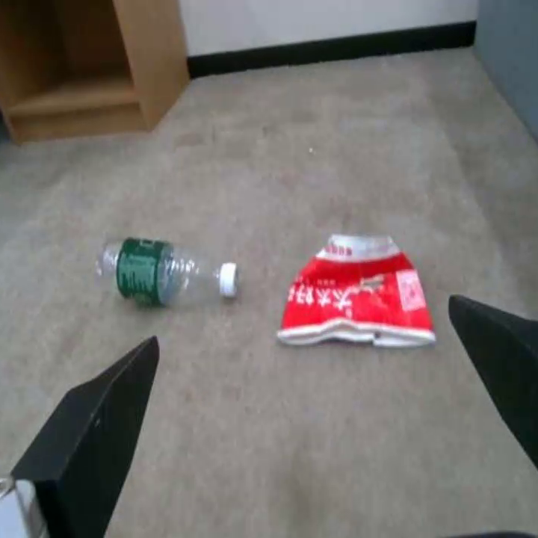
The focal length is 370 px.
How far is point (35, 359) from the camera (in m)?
0.439
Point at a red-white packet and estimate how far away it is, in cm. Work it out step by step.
Pixel: (358, 292)
Edges: (290, 289), (423, 293)
Size in pixels = √((423 − 290)² + (293 − 289)²) = 133 px
Actual size ≈ 14.7 cm
Depth = focal length × actual size ÷ size in pixels = 370 × 14.7 ÷ 133 = 40.9 cm
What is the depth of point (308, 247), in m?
0.512
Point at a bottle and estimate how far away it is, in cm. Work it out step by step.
Pixel: (158, 273)
Edges: (97, 267), (237, 282)
Size in pixels = √((237 − 97)² + (282 − 267)²) = 141 px
Actual size ≈ 17.1 cm
Depth = focal length × actual size ÷ size in pixels = 370 × 17.1 ÷ 141 = 44.9 cm
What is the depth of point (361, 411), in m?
0.341
